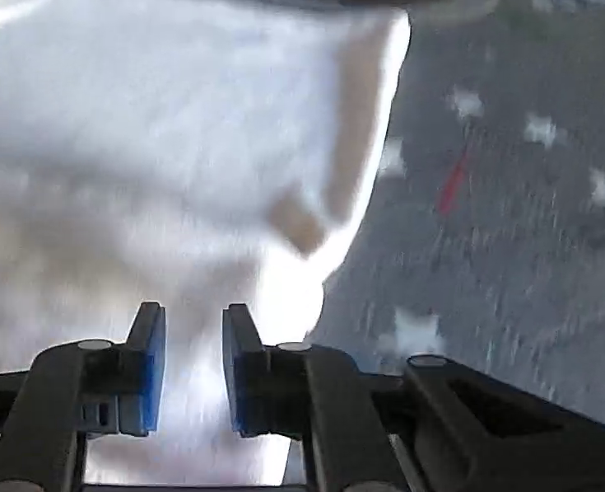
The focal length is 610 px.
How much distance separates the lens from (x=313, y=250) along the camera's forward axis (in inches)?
8.90

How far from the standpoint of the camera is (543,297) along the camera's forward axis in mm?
239

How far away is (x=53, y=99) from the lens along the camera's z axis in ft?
0.93

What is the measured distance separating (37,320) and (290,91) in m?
0.17

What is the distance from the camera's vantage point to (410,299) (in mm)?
232

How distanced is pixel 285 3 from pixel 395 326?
25.2 cm

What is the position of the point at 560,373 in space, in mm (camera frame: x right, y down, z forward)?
(99, 50, 215)

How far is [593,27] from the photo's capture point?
413mm

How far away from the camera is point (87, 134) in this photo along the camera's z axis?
0.877 ft

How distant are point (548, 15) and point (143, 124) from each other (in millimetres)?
321

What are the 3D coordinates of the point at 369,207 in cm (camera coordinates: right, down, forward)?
(2.9, -1.6, 26.3)

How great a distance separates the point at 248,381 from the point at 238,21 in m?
0.29

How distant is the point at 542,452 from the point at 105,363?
67mm

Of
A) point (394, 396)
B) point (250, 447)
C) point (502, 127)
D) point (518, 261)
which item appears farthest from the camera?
point (502, 127)

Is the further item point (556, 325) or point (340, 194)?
point (340, 194)

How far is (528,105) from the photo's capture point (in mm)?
328

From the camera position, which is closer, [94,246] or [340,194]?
[94,246]

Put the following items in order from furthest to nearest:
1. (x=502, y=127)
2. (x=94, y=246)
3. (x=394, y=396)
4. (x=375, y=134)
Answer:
1. (x=502, y=127)
2. (x=375, y=134)
3. (x=94, y=246)
4. (x=394, y=396)

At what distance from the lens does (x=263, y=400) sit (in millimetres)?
99

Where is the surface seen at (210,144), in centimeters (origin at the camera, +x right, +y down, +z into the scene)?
(-4.1, -4.6, 27.1)

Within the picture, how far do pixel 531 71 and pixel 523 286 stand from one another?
0.17 metres

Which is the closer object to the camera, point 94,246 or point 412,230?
point 94,246

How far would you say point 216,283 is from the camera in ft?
0.65
